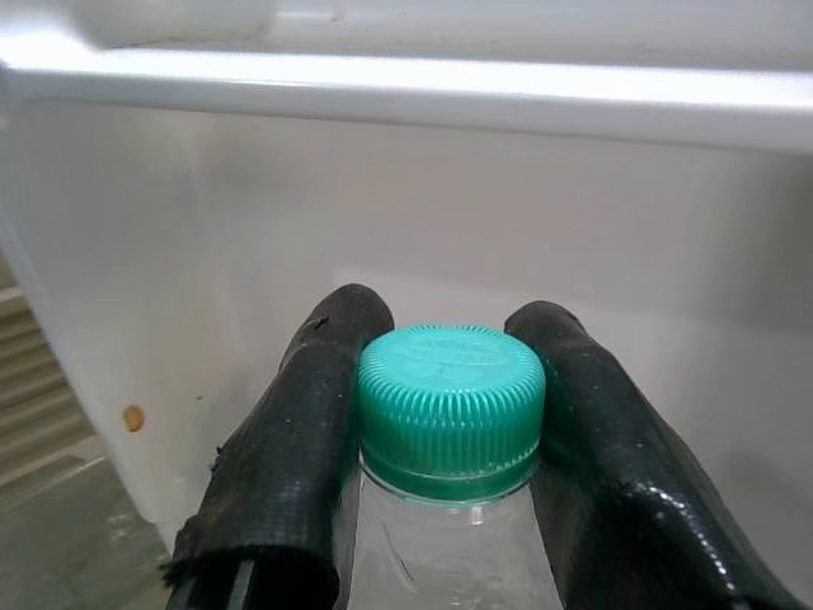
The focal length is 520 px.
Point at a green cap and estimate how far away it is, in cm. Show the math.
Pixel: (452, 394)
Edge pixels: (361, 413), (541, 413)
Apparent span = 541 - 361 = 180 px
Physical span ~ 2.5 cm
Depth = focal length * physical span / apparent span = 520 * 2.5 / 180 = 7.2 cm
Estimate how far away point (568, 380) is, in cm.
7.0
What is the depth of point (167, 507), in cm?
28.5
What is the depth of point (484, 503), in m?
0.070
